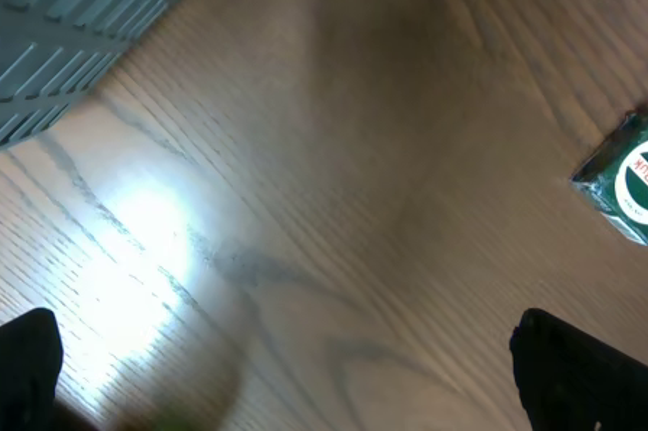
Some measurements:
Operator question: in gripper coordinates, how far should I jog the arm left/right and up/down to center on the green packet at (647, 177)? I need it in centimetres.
Move the gripper 23.6 centimetres to the right and 6.3 centimetres down.

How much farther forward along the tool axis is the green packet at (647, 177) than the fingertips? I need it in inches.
The green packet at (647, 177) is 7.8 inches ahead.

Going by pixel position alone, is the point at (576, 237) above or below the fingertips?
The point at (576, 237) appears above the fingertips in the image.

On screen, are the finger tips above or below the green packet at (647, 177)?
The finger tips appear below the green packet at (647, 177) in the frame.

